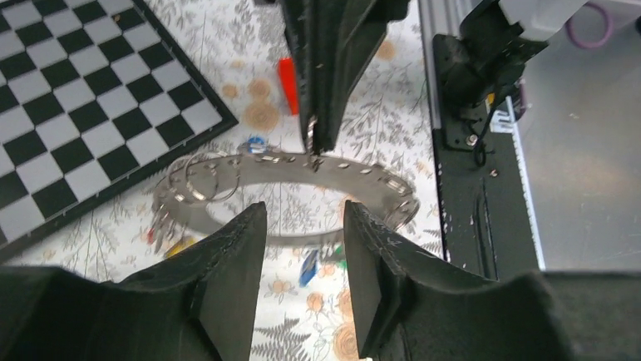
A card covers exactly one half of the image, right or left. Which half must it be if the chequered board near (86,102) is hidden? left
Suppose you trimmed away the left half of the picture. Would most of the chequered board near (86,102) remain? no
